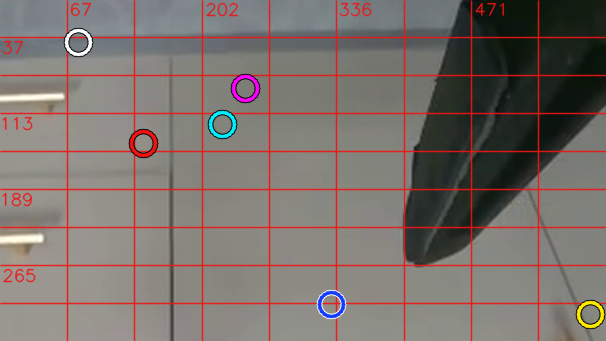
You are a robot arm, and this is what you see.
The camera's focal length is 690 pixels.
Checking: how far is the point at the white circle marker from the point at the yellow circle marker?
695 mm

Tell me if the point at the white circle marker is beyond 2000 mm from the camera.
no

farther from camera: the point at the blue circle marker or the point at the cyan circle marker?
the point at the cyan circle marker

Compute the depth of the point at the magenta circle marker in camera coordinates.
834 mm

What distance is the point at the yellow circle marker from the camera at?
679 mm

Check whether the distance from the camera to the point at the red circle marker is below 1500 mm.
yes

